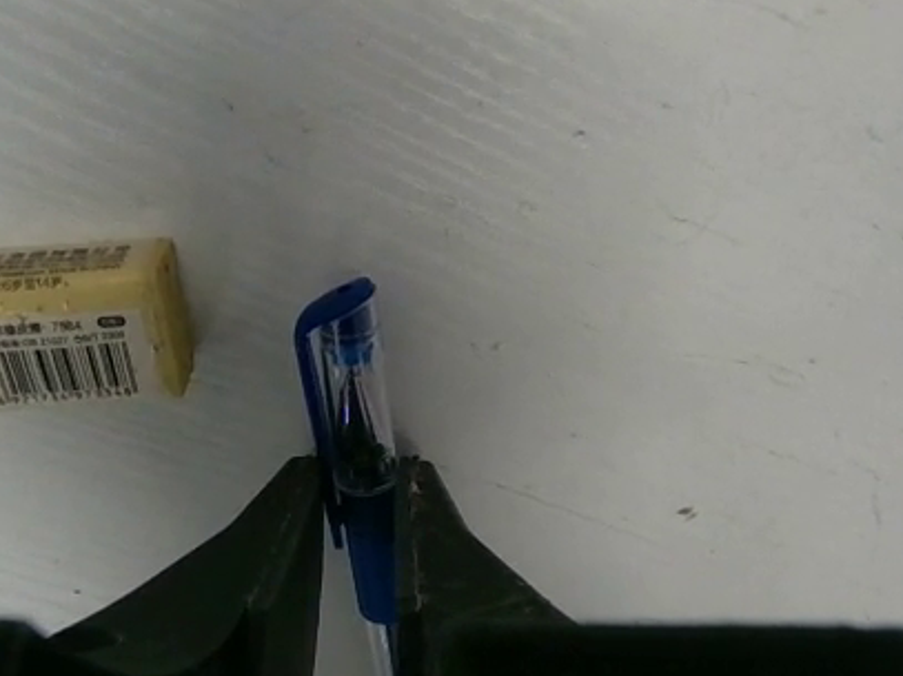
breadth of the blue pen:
1.2cm
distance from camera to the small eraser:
12.3cm
